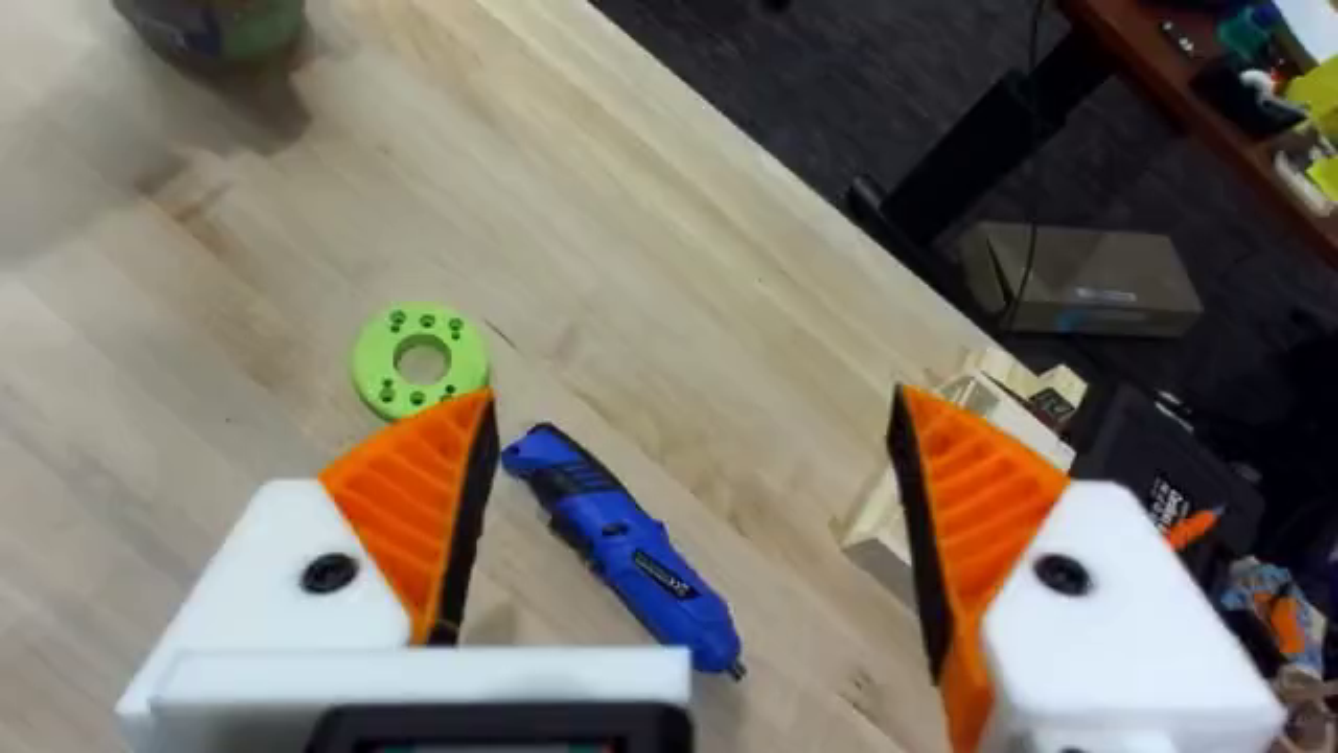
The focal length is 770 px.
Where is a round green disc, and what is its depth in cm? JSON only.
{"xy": [421, 358], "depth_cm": 53.9}
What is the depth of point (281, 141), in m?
0.57
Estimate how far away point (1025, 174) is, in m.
2.18
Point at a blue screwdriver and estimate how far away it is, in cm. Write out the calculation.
Pixel: (624, 549)
Endpoints: (521, 435), (745, 672)
Size in pixels = sqrt((745 - 521)^2 + (672 - 435)^2) = 326 px
Actual size ≈ 21.8 cm
Distance = focal length * actual size / size in pixels = 770 * 21.8 / 326 = 51.5 cm
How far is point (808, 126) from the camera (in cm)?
200.7
